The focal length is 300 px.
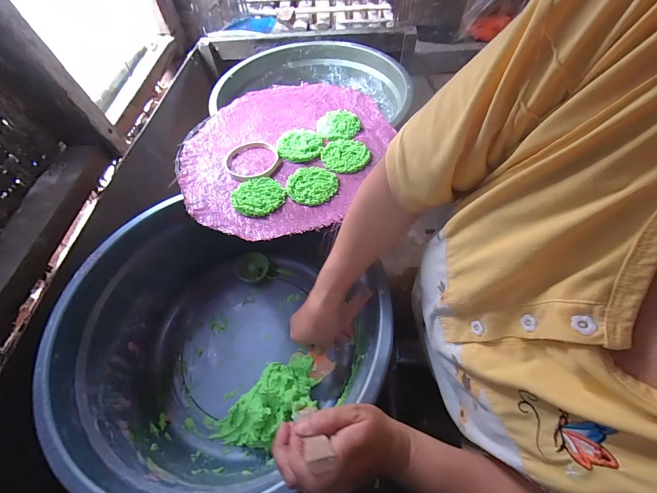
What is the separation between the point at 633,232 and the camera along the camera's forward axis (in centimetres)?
16.5

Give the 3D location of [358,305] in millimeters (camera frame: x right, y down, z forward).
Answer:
(41, 80, 402)

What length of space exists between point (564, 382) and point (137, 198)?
667mm

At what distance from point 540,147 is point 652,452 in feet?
0.607

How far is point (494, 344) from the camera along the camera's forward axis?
0.250 meters

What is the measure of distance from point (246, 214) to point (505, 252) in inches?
12.76

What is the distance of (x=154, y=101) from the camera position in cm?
86.0

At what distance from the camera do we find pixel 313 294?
0.367 metres

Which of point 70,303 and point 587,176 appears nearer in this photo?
point 587,176

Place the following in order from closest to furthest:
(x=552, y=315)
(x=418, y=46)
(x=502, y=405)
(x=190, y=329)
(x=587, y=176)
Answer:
1. (x=587, y=176)
2. (x=552, y=315)
3. (x=502, y=405)
4. (x=190, y=329)
5. (x=418, y=46)

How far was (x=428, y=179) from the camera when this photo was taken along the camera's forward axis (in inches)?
10.62

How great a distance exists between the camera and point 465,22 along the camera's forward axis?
31.27 inches

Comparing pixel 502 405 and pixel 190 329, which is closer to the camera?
pixel 502 405

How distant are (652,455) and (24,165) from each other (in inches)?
33.03

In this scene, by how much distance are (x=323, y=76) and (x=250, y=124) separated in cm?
33.4

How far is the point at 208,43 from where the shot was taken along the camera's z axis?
0.752 meters

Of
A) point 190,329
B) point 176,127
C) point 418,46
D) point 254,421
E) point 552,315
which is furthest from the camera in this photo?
point 418,46

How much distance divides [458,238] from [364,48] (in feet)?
2.075

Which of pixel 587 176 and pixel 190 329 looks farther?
pixel 190 329

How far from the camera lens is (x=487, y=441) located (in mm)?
262

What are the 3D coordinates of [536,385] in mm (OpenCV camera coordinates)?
(146, 97, 208)

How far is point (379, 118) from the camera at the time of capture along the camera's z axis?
0.531 metres

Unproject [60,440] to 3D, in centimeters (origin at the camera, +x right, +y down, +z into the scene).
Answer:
(-27.1, 19.6, 30.1)
